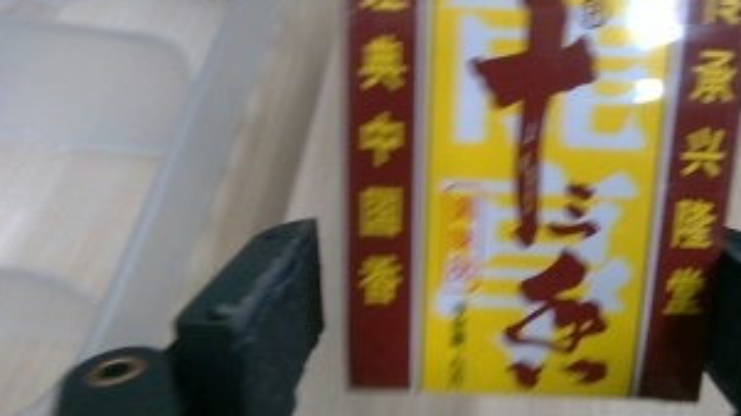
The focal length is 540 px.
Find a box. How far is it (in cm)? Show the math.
Position in the image: (547, 158)
Edges: (351, 151), (730, 164)
Apparent size = sqrt((730 - 351)**2 + (164 - 151)**2) = 379 px
Physical size ~ 5.7 cm
Depth = focal length * physical size / apparent size = 540 * 5.7 / 379 = 8.1 cm
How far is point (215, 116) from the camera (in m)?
0.192
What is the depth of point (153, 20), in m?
0.256
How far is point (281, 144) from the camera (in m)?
0.226
